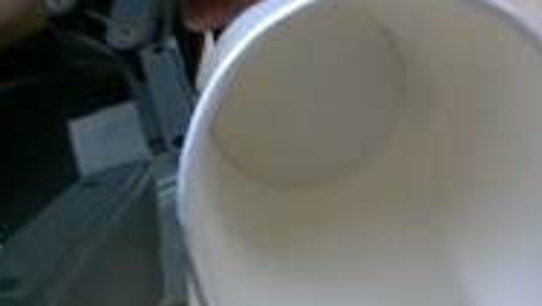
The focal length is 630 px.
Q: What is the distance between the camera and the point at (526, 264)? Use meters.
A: 0.111 m
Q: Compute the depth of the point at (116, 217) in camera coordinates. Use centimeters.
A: 8.3 cm
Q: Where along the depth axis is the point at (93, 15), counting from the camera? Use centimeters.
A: 17.0 cm
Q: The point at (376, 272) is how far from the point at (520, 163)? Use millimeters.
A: 41 mm
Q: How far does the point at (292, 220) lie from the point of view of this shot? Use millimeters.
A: 156 mm
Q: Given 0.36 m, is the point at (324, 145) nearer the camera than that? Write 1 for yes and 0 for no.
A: 1
